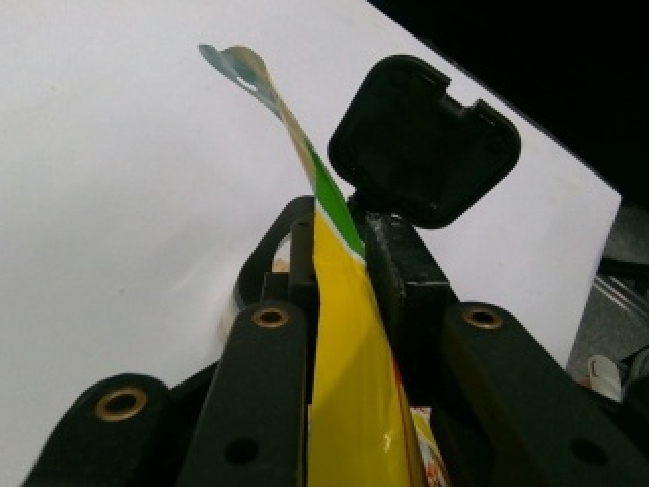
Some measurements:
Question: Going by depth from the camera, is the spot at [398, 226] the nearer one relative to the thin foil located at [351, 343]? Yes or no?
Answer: No.

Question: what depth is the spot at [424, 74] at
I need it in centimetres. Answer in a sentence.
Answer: The camera's distance to the spot at [424, 74] comes out to 17.7 centimeters.

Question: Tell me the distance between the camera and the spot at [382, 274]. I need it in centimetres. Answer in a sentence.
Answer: The distance from the camera to the spot at [382, 274] is 9.3 centimeters.

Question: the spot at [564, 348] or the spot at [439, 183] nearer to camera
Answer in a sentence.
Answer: Between the spot at [564, 348] and the spot at [439, 183], the lens is nearest to the spot at [439, 183].

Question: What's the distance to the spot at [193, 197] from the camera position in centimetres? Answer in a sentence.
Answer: The camera sees the spot at [193, 197] at a depth of 29.6 centimeters.

